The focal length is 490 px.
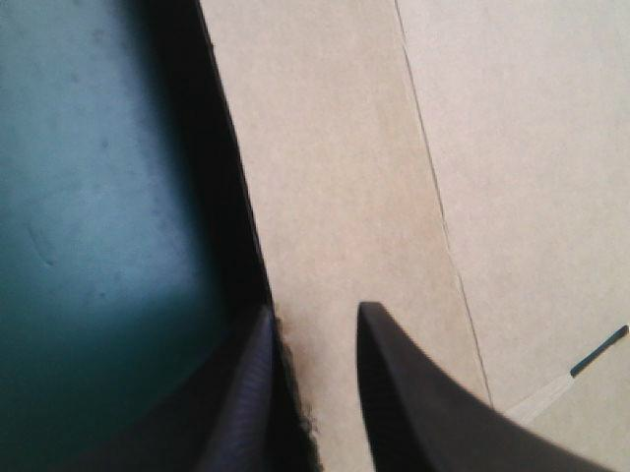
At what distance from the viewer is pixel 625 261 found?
276 millimetres

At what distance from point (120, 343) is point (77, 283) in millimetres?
19

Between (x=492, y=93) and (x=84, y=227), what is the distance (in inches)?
7.46

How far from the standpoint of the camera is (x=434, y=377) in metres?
0.083

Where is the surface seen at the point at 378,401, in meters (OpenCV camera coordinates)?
(0.013, 0.036, 0.093)

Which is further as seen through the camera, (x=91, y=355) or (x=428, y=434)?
(x=91, y=355)

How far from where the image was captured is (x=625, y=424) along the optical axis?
273mm

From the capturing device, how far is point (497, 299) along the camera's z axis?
0.205 m

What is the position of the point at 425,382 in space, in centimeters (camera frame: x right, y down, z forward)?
(1.9, 2.8, 8.1)

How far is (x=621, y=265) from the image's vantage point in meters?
0.274

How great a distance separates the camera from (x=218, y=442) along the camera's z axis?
64 millimetres

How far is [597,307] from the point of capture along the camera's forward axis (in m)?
0.258

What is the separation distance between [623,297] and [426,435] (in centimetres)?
26.3

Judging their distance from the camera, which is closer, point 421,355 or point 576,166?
point 421,355

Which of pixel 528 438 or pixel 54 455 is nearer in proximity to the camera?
pixel 528 438

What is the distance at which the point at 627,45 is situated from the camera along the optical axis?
0.290 m

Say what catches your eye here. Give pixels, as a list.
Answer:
- board [345, 147]

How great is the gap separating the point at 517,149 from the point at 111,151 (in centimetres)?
19.1
